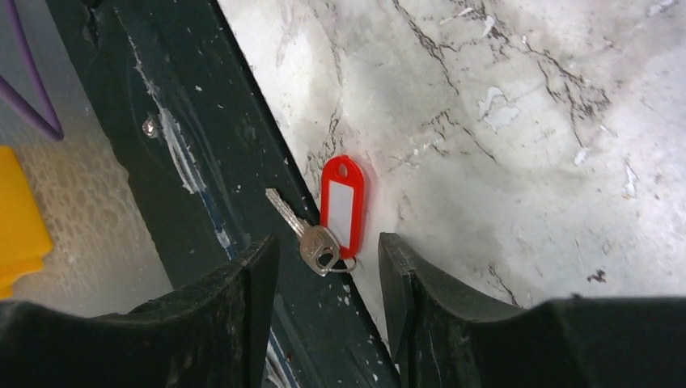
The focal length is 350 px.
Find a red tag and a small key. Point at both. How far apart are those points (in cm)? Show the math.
Red tag: at (341, 174), depth ~ 15.1 cm
Small key: at (318, 242), depth ~ 16.6 cm
Gap across the image ~ 3.3 cm
Depth gap = 16.6 - 15.1 = 1.5 cm
Distance = sqrt(gap across the image**2 + depth gap**2) = sqrt(3.3**2 + 1.5**2) = 3.6 cm
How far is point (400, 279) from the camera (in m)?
0.10
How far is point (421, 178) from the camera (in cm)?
14.2
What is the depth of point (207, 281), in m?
0.09
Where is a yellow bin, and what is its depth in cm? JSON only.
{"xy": [24, 238], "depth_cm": 28.5}
